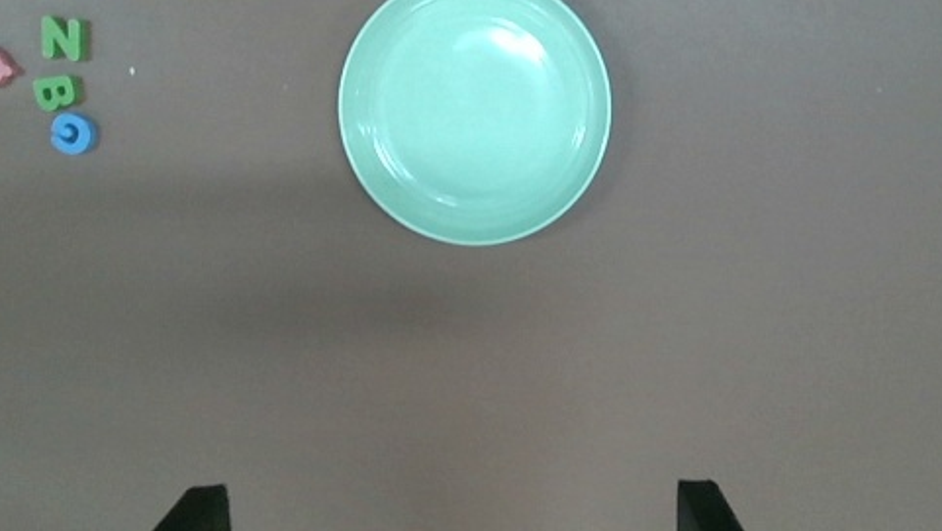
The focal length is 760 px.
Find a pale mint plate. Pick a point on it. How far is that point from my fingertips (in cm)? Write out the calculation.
Where the fingertips would meet: pixel (454, 496), depth ≈ 16.4 cm
Pale mint plate: pixel (474, 100), depth ≈ 56.8 cm
Ahead = object depth − fingertip depth = 56.8 − 16.4 = 40.4 cm
Right of the fingertips ≈ -1.1 cm
Down from the fingertips ≈ -14.9 cm
Total distance = √(ahead² + right² + down²) = √(40.4² + (-1.1)² + (-14.9)²) = 43.1 cm
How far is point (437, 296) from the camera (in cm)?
60.4
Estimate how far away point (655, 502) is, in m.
0.630
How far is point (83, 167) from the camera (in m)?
0.598
